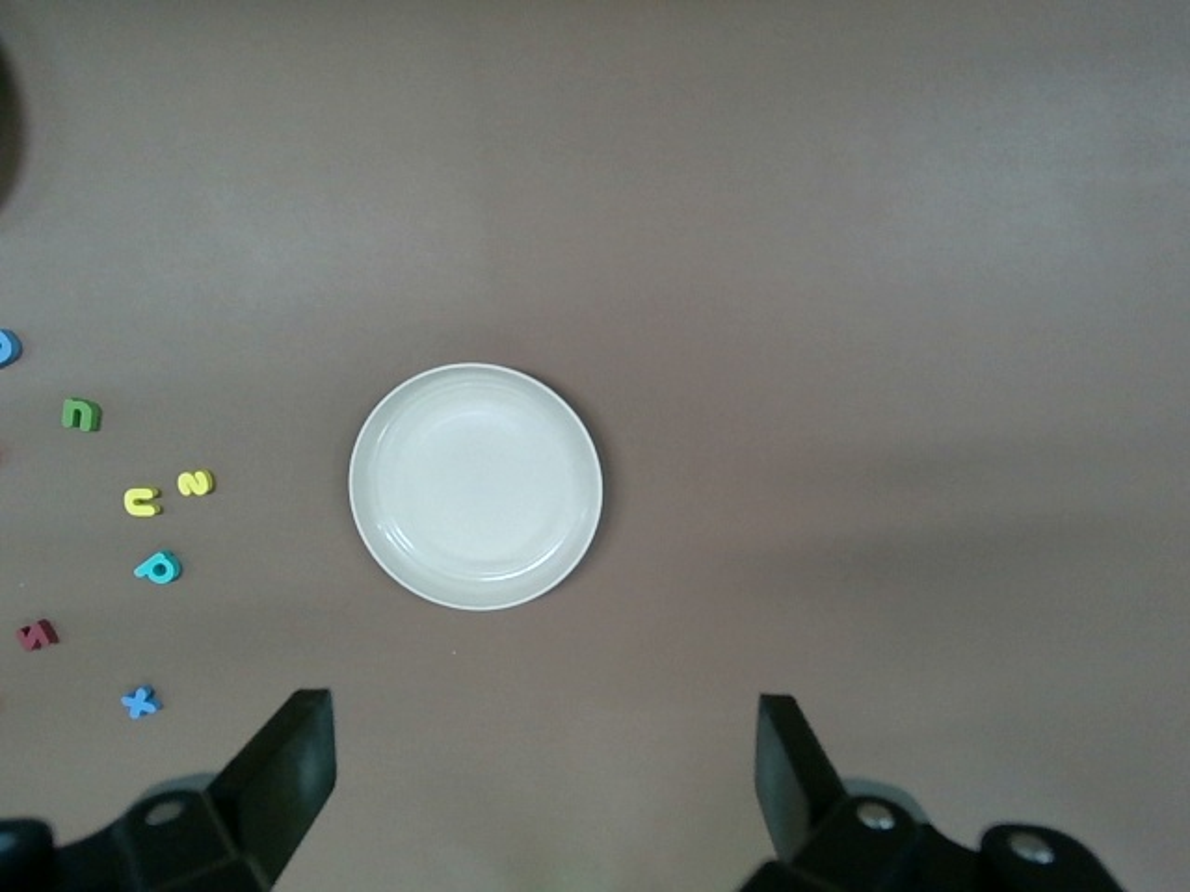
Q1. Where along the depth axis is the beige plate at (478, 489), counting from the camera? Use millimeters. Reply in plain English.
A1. From the viewpoint of this photo, the beige plate at (478, 489) is 582 mm away.

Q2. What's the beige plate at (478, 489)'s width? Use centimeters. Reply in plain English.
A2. In reality, the beige plate at (478, 489) is 20.0 cm wide.

